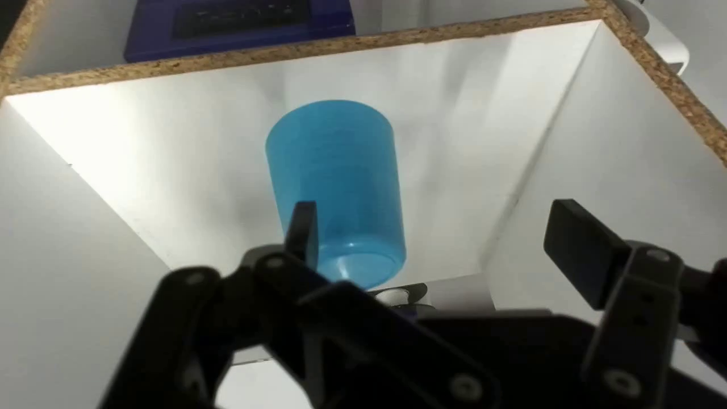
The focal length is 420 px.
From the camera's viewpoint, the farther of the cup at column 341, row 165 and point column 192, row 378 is the cup at column 341, row 165.
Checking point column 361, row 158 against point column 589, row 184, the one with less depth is point column 361, row 158.
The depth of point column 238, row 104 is 0.219 m.
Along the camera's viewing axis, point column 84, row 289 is 0.217 m out.
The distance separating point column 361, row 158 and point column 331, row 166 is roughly 0.016 m.
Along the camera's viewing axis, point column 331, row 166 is 0.209 m out.
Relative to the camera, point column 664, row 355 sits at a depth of 0.073 m.
